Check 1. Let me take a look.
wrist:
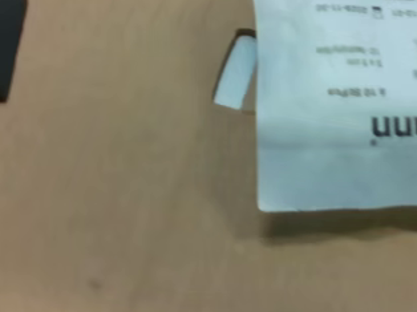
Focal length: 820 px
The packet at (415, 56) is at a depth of 174 millimetres.
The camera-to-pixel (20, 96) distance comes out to 204 millimetres.
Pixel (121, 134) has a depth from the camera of 196 millimetres.
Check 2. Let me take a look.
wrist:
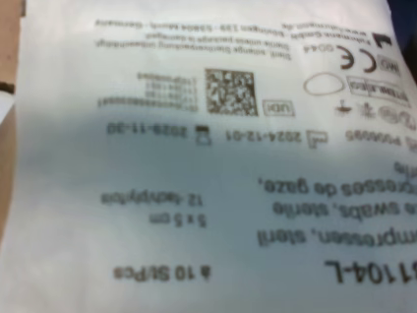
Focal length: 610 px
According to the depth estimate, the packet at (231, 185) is 91 millimetres from the camera.
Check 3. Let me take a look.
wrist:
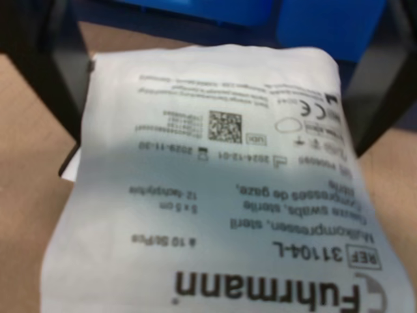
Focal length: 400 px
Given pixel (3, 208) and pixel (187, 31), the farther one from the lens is pixel (187, 31).
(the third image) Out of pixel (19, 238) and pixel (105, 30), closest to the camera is pixel (19, 238).
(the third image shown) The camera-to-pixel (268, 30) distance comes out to 181 millimetres.
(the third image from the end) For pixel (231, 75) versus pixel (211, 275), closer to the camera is pixel (211, 275).
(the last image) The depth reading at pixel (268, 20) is 166 millimetres.
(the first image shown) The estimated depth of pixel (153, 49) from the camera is 212 millimetres.
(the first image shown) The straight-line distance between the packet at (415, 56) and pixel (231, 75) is 51 millimetres.
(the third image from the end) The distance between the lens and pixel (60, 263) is 177 millimetres.
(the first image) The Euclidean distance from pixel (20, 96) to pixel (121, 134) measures 28 millimetres.
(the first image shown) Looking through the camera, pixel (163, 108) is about 201 millimetres away.
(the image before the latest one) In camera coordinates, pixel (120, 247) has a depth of 83 millimetres.
